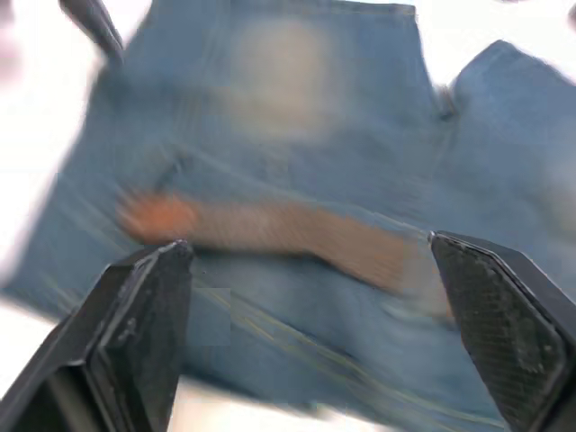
sensor-to-point at <254, 167> distance ... 24 cm.
larger camera distance the point at <249, 200> or the point at <531, 344> ... The point at <249, 200>.
farther of the point at <488, 382> and the point at <525, 65> ... The point at <525, 65>.
the point at <492, 292> z distance from camera ... 7 cm.
camera-to-point at <460, 293> distance ... 9 cm.
